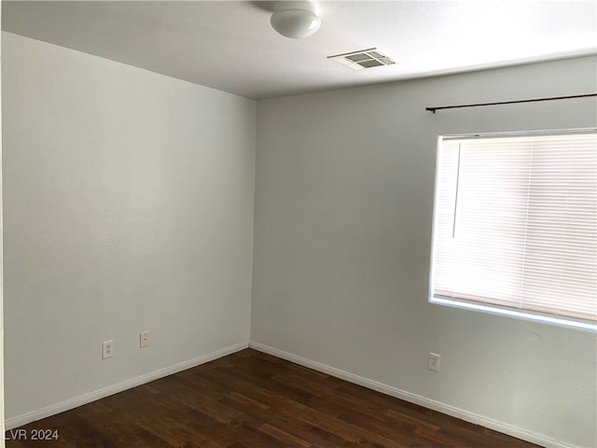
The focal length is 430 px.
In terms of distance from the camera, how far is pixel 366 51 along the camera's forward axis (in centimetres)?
254

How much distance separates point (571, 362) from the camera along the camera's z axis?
2.62 metres

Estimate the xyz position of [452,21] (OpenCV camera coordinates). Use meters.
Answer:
(0.74, -0.98, 2.08)

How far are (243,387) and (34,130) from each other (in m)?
2.31

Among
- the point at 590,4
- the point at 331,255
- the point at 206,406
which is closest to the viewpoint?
the point at 590,4

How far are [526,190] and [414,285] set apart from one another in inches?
39.1

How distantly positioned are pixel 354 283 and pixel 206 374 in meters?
1.43

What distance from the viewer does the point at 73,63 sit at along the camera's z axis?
9.09 ft

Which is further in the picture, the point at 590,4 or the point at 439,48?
the point at 439,48

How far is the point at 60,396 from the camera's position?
2.85m

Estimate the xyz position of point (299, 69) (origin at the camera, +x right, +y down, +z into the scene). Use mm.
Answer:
(10, -1063, 2979)

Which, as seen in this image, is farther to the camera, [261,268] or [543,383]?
[261,268]

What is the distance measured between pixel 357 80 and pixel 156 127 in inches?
61.5

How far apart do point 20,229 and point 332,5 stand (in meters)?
2.19

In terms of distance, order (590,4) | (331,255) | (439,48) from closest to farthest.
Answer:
1. (590,4)
2. (439,48)
3. (331,255)

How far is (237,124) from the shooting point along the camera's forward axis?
3957 mm

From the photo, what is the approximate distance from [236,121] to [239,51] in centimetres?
133

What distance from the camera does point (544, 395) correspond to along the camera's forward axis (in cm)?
271

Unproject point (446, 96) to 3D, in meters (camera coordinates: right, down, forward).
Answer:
(1.04, -0.90, 3.04)

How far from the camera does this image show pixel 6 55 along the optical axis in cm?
247

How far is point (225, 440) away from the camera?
2656 millimetres

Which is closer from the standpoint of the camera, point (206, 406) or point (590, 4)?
point (590, 4)

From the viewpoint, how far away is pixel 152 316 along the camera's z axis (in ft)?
11.1
